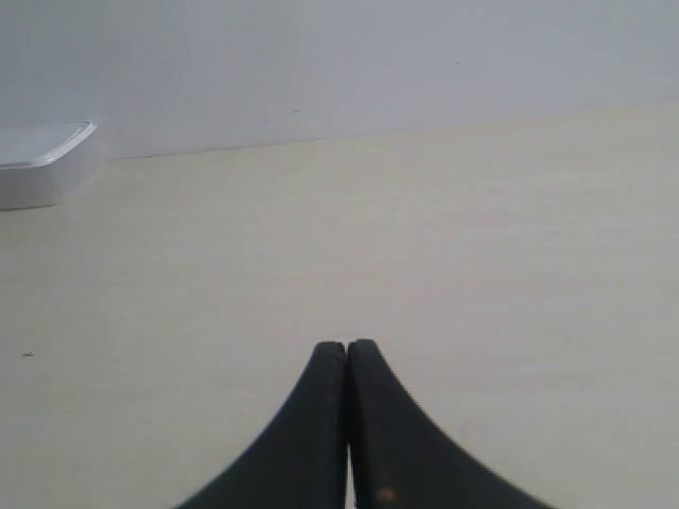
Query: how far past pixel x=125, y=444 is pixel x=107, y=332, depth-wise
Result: 9.4 cm.
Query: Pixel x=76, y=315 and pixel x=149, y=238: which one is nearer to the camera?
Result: Should be pixel x=76, y=315.
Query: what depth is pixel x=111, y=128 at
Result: About 74.1 cm.
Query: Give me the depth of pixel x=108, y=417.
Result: 35.7 cm or so.
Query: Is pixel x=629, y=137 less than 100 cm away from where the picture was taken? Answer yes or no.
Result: Yes
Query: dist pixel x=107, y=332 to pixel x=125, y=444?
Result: Around 12.1 cm.
